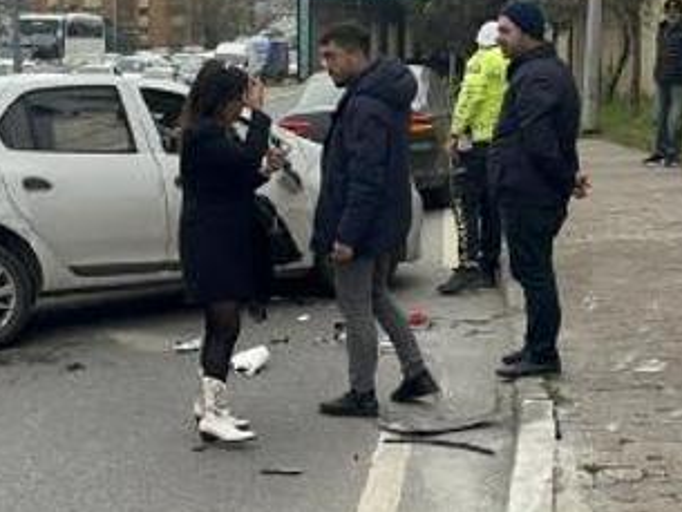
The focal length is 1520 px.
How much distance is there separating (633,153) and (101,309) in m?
13.1

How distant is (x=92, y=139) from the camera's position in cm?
911

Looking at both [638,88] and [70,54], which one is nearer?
[638,88]

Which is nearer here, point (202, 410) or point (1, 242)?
point (202, 410)

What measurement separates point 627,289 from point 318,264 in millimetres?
1997

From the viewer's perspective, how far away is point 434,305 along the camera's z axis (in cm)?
1021

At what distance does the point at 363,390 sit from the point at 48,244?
8.26 ft

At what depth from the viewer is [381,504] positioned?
19.0 feet

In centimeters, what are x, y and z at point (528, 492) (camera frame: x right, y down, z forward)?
(67, 85, 552)

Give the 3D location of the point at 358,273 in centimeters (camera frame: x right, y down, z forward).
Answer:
(8, 8, 695)

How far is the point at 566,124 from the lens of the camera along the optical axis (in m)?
7.37

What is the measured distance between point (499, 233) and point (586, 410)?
413cm

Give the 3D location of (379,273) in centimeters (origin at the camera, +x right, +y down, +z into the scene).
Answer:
(17, 8, 706)

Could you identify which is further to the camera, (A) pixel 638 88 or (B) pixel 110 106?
(A) pixel 638 88

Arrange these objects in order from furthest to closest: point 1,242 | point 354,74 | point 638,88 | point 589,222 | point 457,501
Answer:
1. point 638,88
2. point 589,222
3. point 1,242
4. point 354,74
5. point 457,501

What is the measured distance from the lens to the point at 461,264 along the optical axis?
35.5ft

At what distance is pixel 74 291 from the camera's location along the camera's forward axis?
354 inches

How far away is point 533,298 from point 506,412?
24.6 inches

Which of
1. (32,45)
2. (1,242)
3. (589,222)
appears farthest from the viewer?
(32,45)

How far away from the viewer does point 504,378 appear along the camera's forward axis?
7479 millimetres

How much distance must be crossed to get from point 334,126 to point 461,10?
44209mm

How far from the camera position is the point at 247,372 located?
26.7 feet

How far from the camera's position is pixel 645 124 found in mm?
26332
